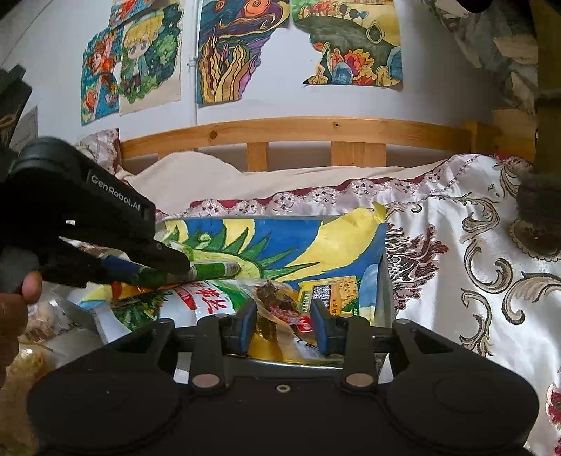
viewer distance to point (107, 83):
0.619 metres.
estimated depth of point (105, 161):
0.532 metres.
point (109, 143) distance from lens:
0.555 metres.
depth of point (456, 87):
0.439 metres.
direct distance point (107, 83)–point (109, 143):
0.314 metres.
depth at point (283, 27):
0.482 metres.
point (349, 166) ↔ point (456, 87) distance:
0.356 metres.
